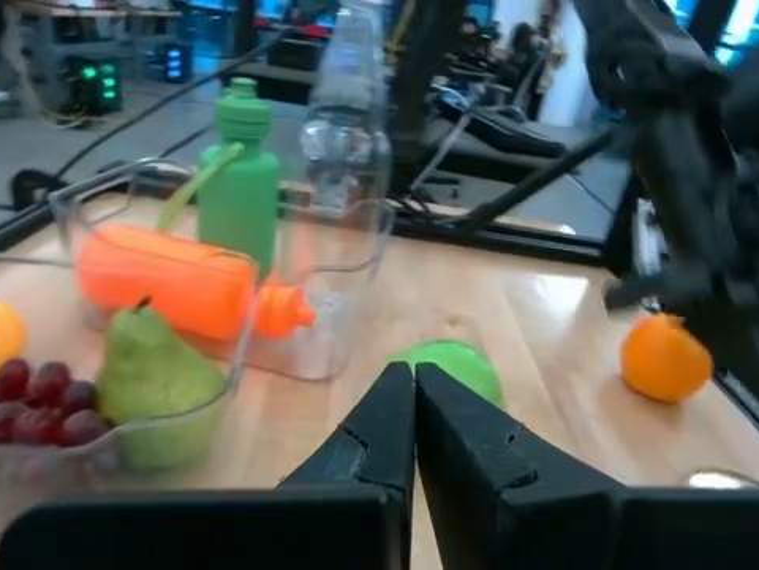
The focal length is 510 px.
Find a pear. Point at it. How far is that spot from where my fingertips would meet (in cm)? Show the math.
Where the fingertips would meet: pixel (412, 380), depth ≈ 11.0 cm
Pear: pixel (162, 380), depth ≈ 28.4 cm
Forward = object depth − fingertip depth = 28.4 − 11.0 = 17.4 cm
Right of the fingertips ≈ -12.3 cm
Down from the fingertips ≈ 3.1 cm
Straight-line distance = √(forward² + right² + down²) = √(17.4² + (-12.3)² + 3.1²) = 21.5 cm
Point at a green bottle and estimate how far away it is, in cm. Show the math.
Location: (239, 195)
Edge pixels: (211, 178), (279, 178)
Apparent size = 279 − 211 = 68 px
Real size ≈ 5.6 cm
Distance from the camera = focal length × real size ÷ apparent size = 510 × 5.6 ÷ 68 = 42.0 cm
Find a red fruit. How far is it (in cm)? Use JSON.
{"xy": [84, 426], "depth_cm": 24.8}
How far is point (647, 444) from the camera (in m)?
0.400
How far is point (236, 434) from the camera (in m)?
0.347
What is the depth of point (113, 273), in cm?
38.8
